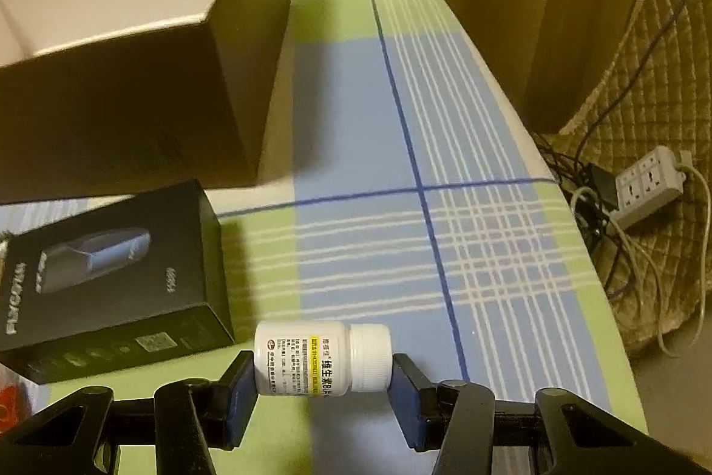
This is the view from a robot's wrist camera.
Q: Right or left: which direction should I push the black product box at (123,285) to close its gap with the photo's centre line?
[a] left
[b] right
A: [b] right
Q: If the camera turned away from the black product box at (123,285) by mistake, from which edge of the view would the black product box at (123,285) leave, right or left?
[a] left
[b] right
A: [a] left
